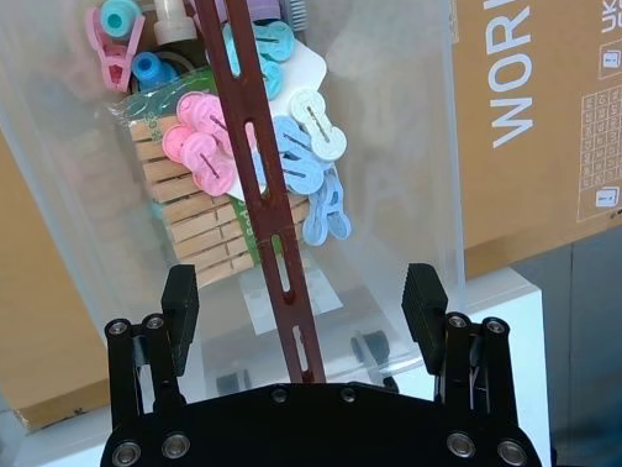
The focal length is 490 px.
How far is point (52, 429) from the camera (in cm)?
44.2
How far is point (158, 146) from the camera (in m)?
0.328
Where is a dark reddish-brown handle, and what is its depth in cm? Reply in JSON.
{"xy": [241, 90], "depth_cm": 18.6}
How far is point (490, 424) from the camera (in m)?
0.113
